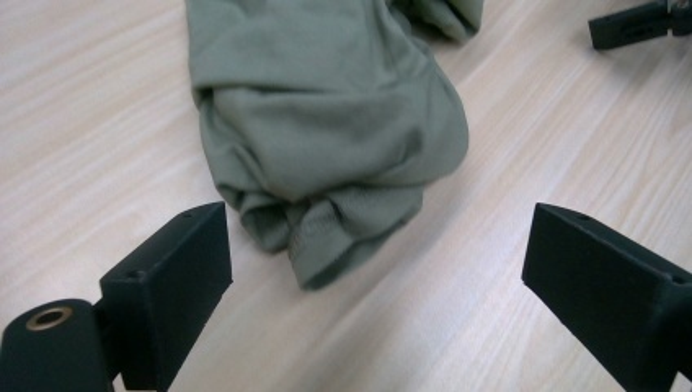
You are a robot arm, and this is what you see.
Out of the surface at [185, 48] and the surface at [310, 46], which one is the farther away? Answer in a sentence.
Of the pair the surface at [185, 48] and the surface at [310, 46], the one farther out is the surface at [185, 48].
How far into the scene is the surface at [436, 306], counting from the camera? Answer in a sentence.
From where the picture was taken, the surface at [436, 306] is about 17.0 centimetres away.
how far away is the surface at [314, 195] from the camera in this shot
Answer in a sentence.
The distance between the lens and the surface at [314, 195] is 15.3 centimetres.
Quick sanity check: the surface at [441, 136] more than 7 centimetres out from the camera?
yep
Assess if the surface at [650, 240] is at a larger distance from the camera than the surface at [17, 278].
yep
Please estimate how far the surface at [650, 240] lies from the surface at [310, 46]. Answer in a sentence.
From the surface at [650, 240] to the surface at [310, 46] it is 20.9 centimetres.
